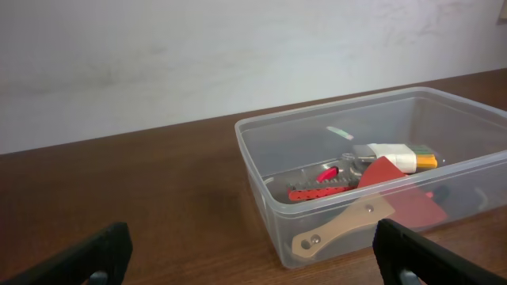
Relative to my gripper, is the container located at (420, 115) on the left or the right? right
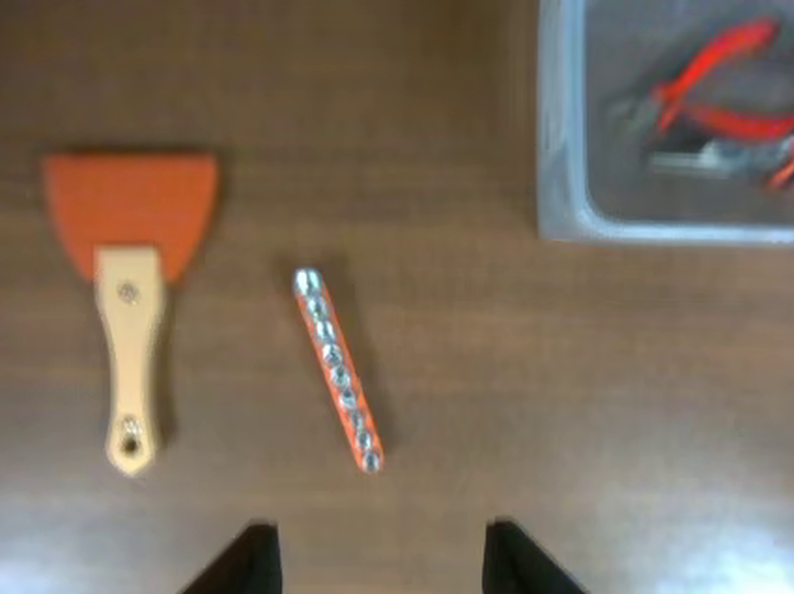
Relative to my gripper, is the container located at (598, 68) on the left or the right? right
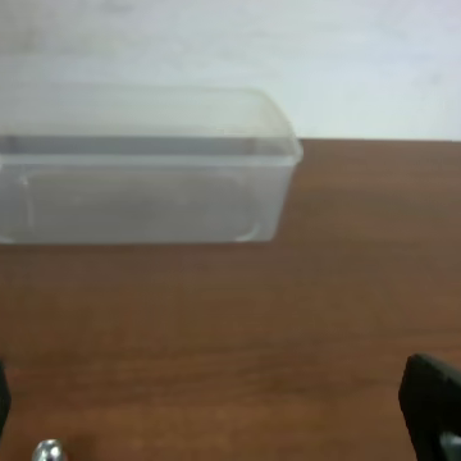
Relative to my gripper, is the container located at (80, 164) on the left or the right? left
